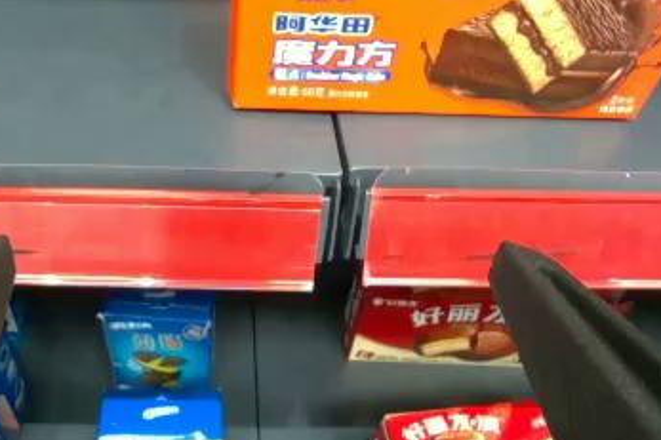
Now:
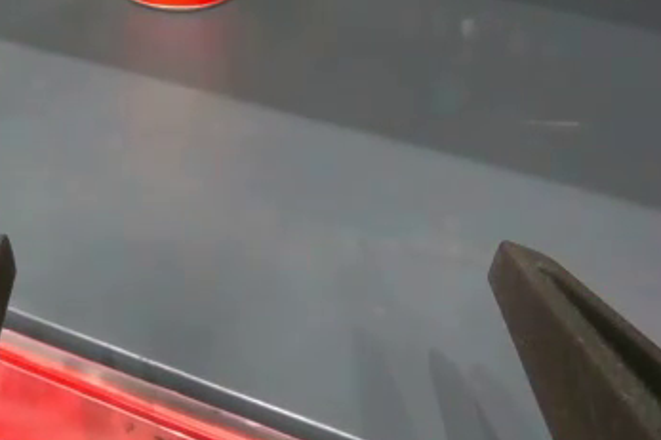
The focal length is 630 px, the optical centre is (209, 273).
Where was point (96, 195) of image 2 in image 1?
out of view
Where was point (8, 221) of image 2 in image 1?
out of view
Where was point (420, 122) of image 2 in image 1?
out of view
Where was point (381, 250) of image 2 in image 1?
out of view
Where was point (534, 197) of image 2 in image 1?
out of view
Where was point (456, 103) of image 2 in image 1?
out of view
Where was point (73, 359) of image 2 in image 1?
out of view
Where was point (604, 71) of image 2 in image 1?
out of view
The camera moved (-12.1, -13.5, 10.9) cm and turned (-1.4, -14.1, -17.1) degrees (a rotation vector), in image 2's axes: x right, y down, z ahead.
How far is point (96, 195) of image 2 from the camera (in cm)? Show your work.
Same point in image 1: out of view, so can't triangulate
Estimated depth: about 22.4 cm
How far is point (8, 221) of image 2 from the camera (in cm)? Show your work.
Same point in image 1: out of view, so can't triangulate
Estimated depth: about 21.5 cm
